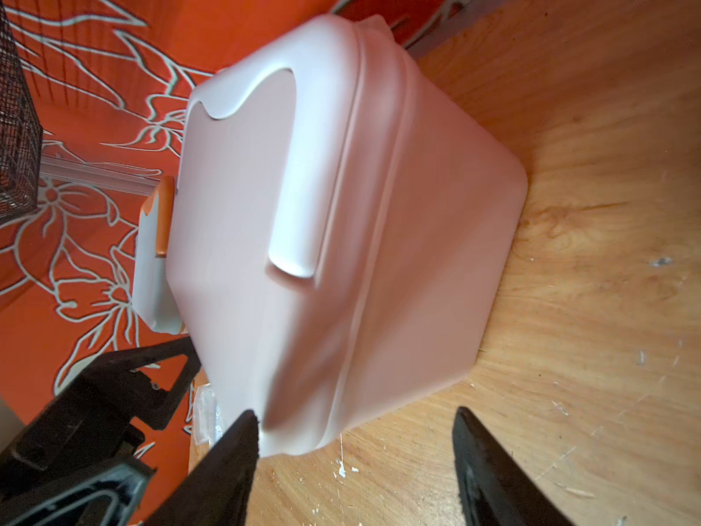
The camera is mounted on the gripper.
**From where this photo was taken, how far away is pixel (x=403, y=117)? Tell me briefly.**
I'd estimate 9.7 cm.

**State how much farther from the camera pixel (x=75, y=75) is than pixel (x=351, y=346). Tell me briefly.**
23.9 cm behind.

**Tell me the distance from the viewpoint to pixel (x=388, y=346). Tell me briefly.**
Estimated at 12.9 cm.

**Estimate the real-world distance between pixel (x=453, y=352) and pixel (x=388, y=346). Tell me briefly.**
Close to 6.6 cm.

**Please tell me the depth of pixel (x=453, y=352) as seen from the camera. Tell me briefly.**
Roughly 17.5 cm.

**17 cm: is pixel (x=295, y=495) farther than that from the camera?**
Yep.

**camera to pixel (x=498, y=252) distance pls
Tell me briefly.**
About 17.7 cm.

